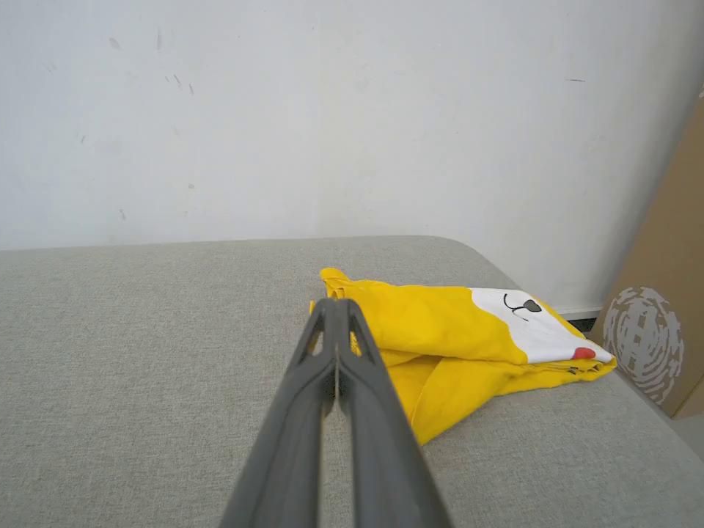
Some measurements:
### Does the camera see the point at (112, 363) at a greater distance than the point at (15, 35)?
no

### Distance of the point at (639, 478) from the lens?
about 23.9 centimeters

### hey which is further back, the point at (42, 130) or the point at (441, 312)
the point at (42, 130)

